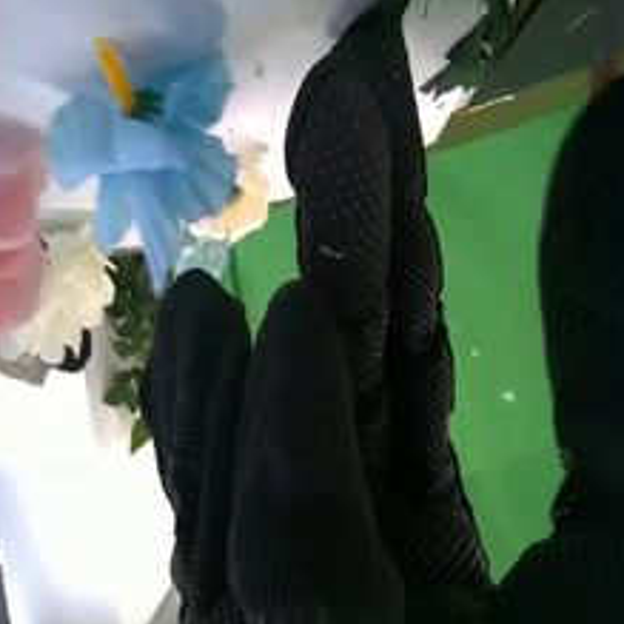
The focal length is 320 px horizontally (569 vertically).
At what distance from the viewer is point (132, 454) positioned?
287.1 cm

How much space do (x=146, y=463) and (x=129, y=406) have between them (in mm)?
414

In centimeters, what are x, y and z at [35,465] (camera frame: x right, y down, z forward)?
(-221.4, 69.4, 259.3)

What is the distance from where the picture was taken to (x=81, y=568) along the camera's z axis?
262.1 cm

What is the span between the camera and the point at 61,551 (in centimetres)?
262.4

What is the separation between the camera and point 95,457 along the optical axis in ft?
8.413

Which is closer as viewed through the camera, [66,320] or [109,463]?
[66,320]

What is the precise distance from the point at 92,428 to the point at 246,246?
2.026 m

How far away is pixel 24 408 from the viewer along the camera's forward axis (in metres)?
2.568

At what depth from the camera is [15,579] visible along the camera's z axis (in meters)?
2.659

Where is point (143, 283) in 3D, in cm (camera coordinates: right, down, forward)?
(-139.5, -13.3, 268.0)

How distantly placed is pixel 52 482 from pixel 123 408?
574mm

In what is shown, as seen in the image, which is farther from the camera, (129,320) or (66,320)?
(129,320)

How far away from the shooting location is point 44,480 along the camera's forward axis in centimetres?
259.7

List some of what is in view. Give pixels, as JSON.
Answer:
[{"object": "blue flower", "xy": [155, 152]}, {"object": "cream flower", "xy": [72, 294]}, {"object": "pink flower", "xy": [12, 220]}]

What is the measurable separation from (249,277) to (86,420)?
79.70 inches

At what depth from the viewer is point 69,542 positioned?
2616 millimetres
